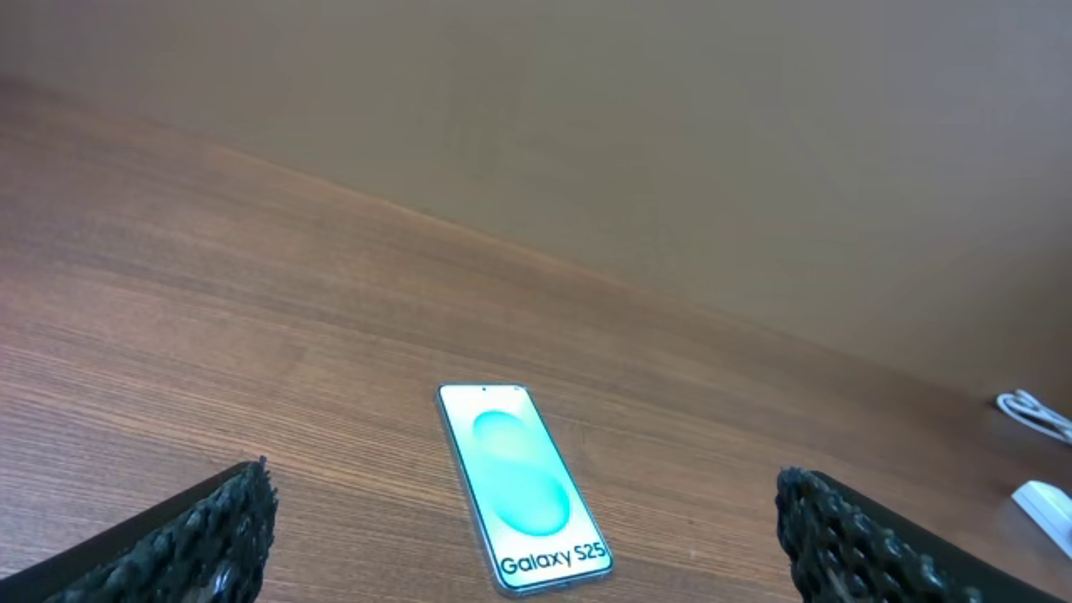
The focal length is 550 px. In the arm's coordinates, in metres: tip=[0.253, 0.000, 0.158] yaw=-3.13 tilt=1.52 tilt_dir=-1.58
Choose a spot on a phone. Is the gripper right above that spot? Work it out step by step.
Phone: pixel (521, 486)
Spot straight below the gripper: below the picture
Gap right in the picture ≈ 0.054 m
Gap up in the picture ≈ 0.159 m
Picture right, in the arm's axes = (cos(yaw), sin(yaw)) = (cos(-3.13), sin(-3.13)) = (-1.000, -0.012)
Picture up, in the arm's axes = (-sin(yaw), cos(yaw)) = (0.012, -1.000)
Move = gap right · picture right + gap up · picture up = 0.054 · (-1.000, -0.012) + 0.159 · (0.012, -1.000) = (-0.052, -0.160) m
Target = tip + move = (0.253, 0.000) + (-0.052, -0.160) = (0.201, -0.160) m
Length of the move = √((-0.052)² + (-0.160)²) = 0.168 m
Lined up (within 0.02 m)? 0.168 ≥ 0.02, so no
